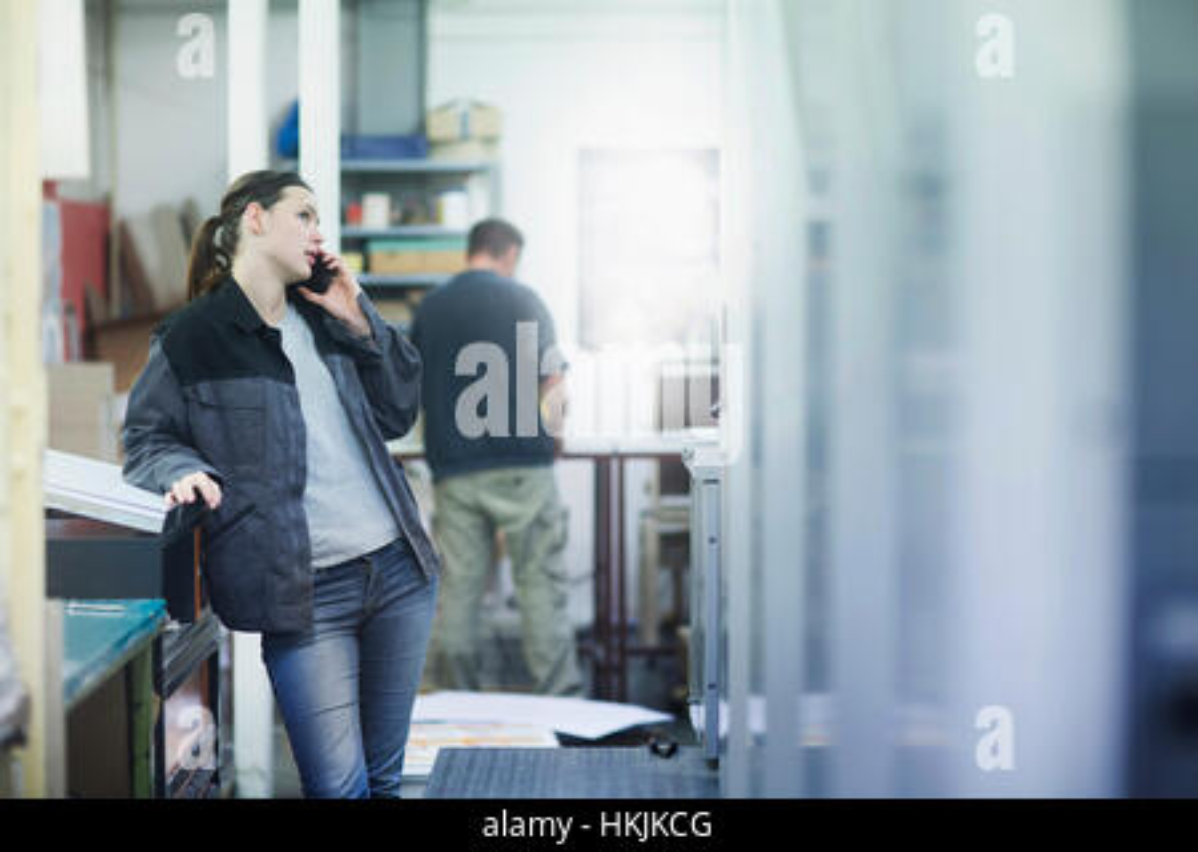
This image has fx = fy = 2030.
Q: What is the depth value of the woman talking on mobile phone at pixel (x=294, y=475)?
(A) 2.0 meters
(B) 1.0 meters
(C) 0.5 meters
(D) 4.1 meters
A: (D)
